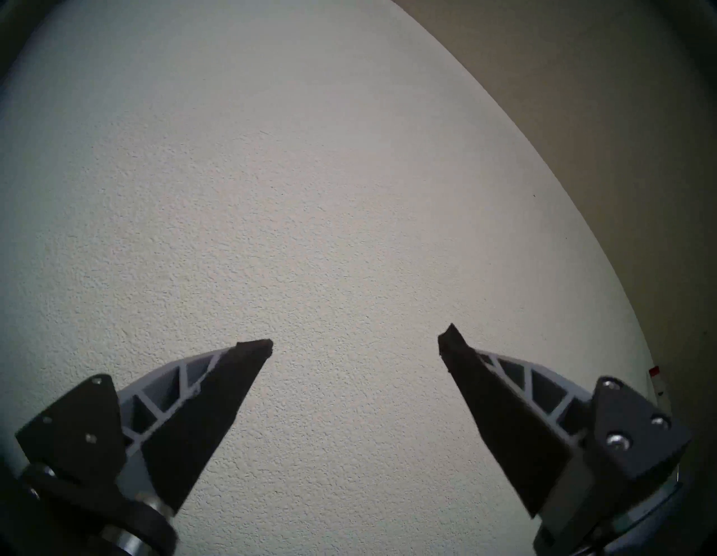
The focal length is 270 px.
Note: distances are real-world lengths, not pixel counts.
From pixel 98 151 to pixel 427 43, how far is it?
1548 mm

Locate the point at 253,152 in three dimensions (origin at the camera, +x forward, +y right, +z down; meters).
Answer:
(0.311, -0.121, -0.142)

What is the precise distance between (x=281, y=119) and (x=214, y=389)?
0.386m

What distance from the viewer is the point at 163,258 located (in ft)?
0.693

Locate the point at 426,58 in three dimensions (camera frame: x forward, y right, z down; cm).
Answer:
(100.0, 29.3, -87.0)

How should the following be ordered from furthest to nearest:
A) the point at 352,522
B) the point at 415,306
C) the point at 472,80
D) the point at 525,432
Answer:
the point at 472,80
the point at 415,306
the point at 352,522
the point at 525,432

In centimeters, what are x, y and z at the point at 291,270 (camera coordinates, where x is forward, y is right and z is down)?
(27.3, -6.4, -0.2)

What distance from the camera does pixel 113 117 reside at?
0.229m

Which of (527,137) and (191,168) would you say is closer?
(191,168)

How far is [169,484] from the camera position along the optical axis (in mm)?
55

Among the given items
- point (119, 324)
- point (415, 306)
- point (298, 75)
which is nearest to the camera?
point (119, 324)

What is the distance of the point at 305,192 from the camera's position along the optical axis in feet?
1.078

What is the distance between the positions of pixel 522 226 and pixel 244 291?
28.78 inches

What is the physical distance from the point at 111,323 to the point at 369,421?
22.9 cm

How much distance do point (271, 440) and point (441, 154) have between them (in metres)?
0.628

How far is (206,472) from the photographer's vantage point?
165mm

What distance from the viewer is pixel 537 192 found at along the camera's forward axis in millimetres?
969

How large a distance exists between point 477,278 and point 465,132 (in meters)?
0.571

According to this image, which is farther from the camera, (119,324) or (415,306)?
(415,306)

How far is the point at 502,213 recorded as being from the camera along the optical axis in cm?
65.4

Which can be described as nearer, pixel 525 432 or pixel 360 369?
pixel 525 432

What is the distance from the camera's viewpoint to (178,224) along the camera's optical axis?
0.230 metres

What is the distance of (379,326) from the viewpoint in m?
0.302
